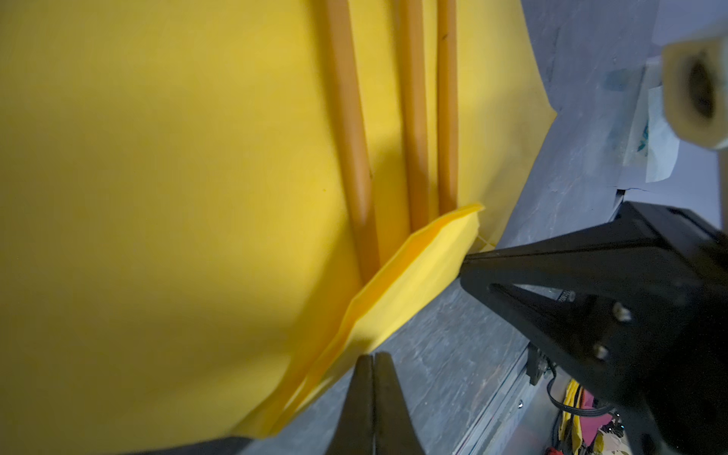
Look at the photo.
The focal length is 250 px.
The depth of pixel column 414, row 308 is 115 mm.
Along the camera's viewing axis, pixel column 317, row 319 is 88 mm out.
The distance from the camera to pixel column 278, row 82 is 63 mm.
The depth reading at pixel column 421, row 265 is 102 mm.
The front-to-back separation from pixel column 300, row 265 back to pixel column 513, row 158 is 77 mm.
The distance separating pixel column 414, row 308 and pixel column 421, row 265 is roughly 23 mm.
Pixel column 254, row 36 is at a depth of 58 mm.
